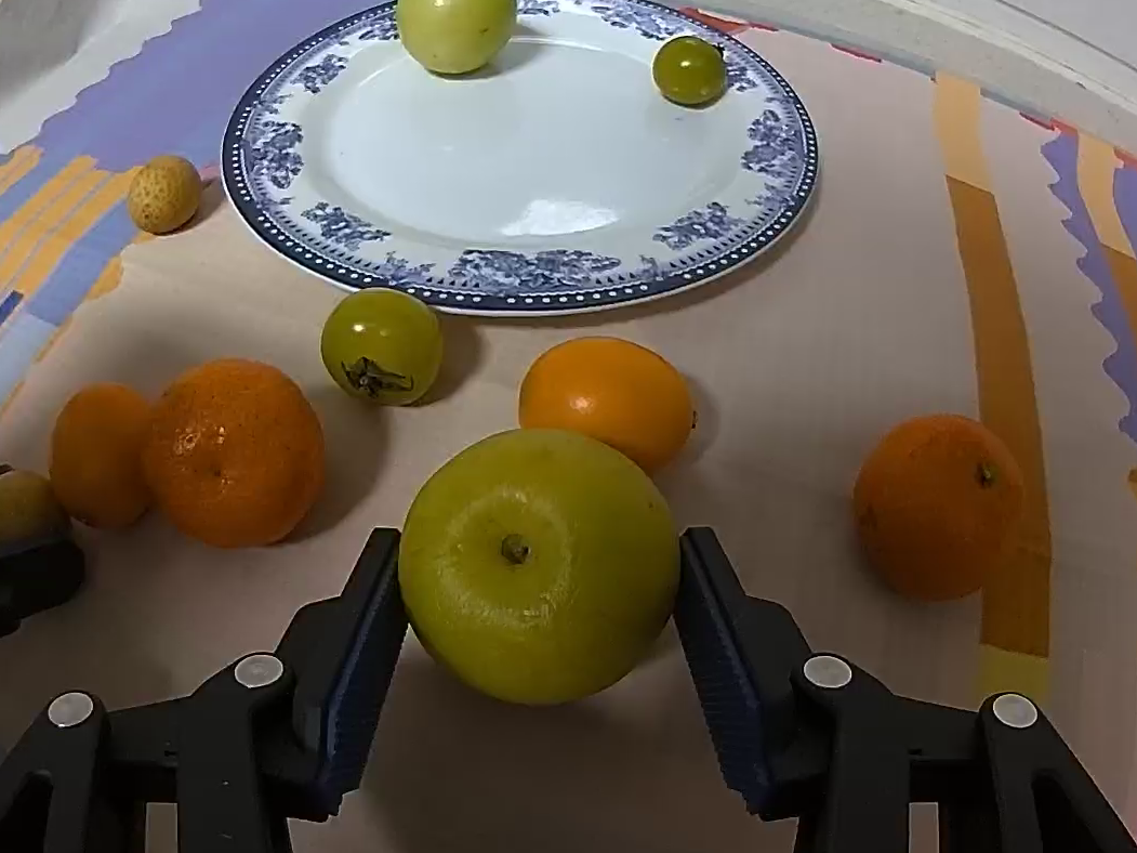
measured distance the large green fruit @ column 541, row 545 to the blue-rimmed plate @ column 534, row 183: 14.9 cm
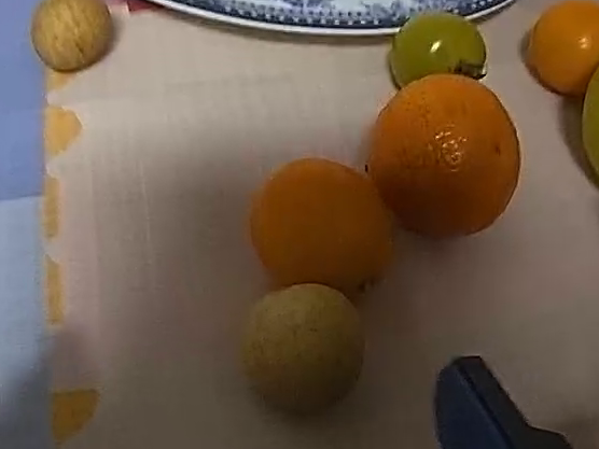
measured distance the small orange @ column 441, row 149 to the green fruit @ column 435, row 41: 5.1 cm
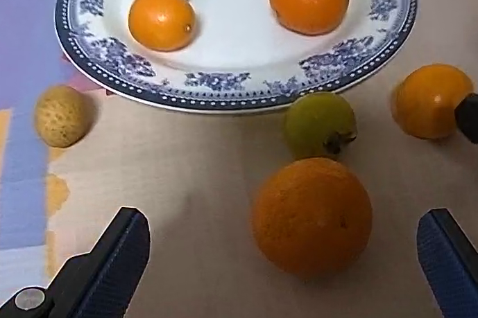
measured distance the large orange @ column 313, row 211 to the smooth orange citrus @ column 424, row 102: 7.6 cm
